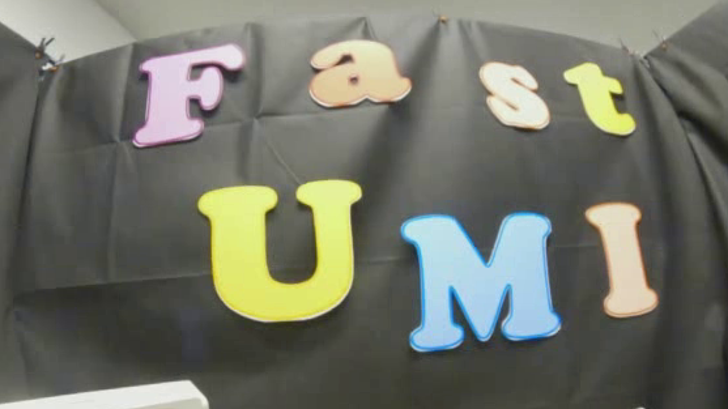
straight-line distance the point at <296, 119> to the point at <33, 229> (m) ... 0.75
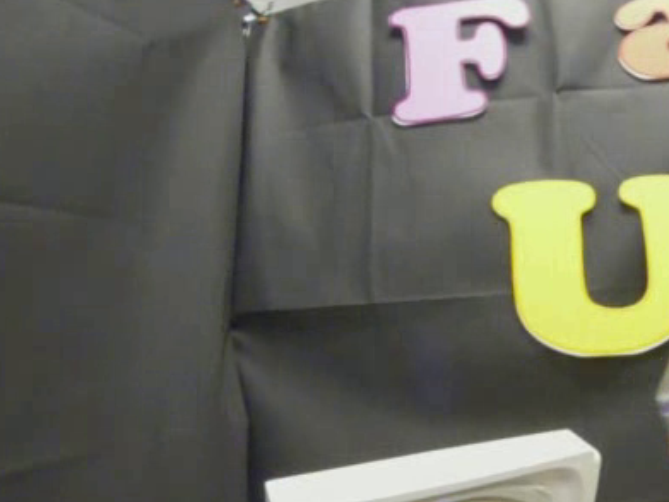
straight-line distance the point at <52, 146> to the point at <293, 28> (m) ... 0.73
